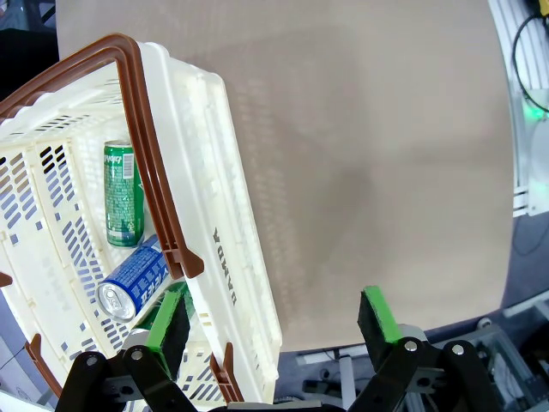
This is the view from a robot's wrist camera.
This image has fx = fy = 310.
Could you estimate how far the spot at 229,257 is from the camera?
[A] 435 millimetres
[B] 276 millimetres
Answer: B
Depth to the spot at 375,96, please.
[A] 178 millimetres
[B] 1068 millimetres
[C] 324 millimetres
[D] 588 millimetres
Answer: C
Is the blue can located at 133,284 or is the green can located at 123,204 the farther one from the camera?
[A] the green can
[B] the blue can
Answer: A
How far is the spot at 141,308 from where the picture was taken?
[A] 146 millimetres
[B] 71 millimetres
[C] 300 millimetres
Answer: C
